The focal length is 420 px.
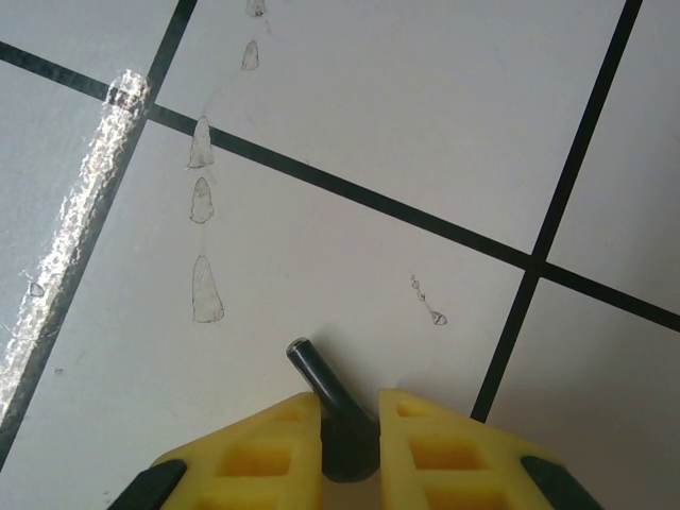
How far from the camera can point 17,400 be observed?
0.094 metres

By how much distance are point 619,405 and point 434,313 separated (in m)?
0.052

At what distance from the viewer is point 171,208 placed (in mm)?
97

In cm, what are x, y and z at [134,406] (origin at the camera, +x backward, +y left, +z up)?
(-9.6, 4.7, -3.4)

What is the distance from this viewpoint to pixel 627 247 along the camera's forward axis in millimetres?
102

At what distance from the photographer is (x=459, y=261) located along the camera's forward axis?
100 millimetres

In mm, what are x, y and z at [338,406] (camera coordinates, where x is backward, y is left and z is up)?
(-92, 0, -32)

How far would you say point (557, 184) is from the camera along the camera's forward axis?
102mm

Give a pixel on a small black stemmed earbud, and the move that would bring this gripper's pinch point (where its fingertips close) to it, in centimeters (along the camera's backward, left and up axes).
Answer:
(317, 380), offset (0.1, 0.7, 0.8)

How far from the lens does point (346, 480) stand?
0.307ft

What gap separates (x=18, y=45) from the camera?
0.313ft

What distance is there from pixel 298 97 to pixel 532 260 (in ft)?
0.224

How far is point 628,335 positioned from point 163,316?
0.367 feet

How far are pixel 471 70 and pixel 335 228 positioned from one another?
0.166ft

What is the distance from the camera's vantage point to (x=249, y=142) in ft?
0.321
